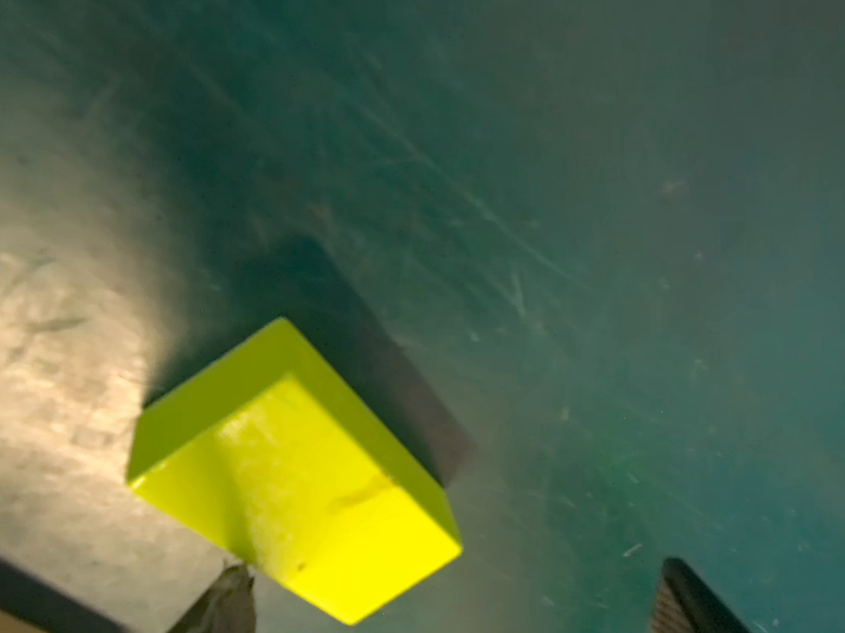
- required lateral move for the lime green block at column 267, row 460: left
